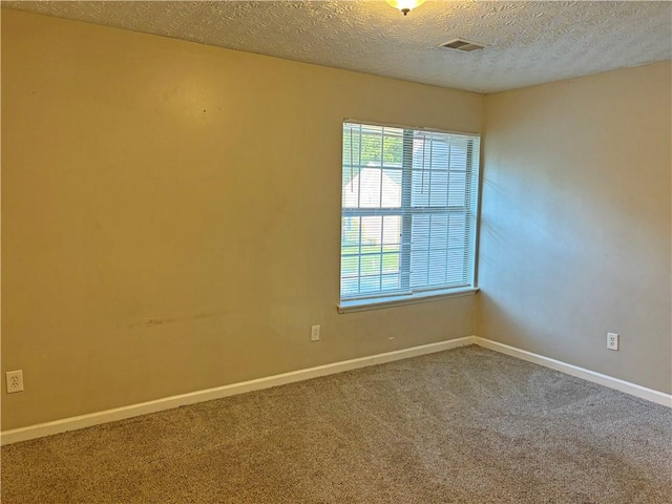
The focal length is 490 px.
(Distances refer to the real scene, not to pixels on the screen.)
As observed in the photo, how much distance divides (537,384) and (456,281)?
1133 mm

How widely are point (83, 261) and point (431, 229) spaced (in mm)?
2596

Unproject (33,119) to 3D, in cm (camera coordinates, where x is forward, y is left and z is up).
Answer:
(245, 153, 67)

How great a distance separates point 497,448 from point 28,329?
253 cm

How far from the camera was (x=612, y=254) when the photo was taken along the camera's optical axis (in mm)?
3354

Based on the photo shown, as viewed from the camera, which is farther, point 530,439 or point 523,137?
point 523,137

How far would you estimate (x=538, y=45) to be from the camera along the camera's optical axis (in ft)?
9.05

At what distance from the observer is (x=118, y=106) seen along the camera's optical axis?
266 centimetres

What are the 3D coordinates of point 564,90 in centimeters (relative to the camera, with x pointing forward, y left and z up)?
(355, -167, 118)

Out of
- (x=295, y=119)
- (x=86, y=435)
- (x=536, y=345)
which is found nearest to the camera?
(x=86, y=435)

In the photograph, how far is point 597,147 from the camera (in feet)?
11.1

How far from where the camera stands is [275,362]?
11.0 ft

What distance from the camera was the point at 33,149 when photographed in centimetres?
246

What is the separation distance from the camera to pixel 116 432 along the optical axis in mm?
2676

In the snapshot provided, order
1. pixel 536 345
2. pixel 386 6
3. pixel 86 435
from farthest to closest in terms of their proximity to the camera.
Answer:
pixel 536 345 → pixel 86 435 → pixel 386 6

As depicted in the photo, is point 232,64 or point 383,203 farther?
point 383,203

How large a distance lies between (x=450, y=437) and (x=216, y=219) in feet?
6.12

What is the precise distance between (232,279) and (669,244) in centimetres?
278

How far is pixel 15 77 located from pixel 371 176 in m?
2.26

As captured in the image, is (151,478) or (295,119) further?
(295,119)

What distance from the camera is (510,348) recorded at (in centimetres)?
405

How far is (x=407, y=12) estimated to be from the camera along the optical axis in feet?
6.77

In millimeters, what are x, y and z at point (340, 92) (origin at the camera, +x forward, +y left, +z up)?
(3406, -33, 1116)
